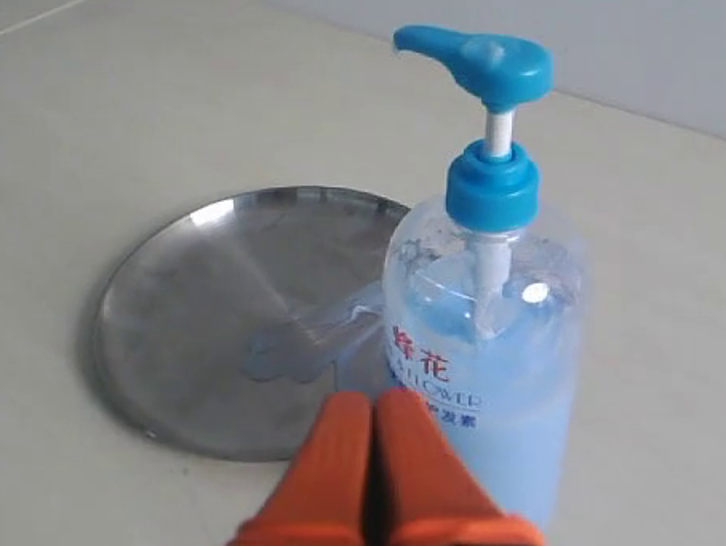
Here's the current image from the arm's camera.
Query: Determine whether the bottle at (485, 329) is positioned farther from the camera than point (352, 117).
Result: no
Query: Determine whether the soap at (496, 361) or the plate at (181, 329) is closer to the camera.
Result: That's the soap.
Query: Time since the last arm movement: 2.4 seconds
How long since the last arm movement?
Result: It has been 2.4 seconds since the last arm movement.
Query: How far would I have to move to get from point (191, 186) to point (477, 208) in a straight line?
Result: My estimate is 0.423 m.
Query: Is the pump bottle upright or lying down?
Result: Standing upright
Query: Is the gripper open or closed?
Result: Closed, or nearly so
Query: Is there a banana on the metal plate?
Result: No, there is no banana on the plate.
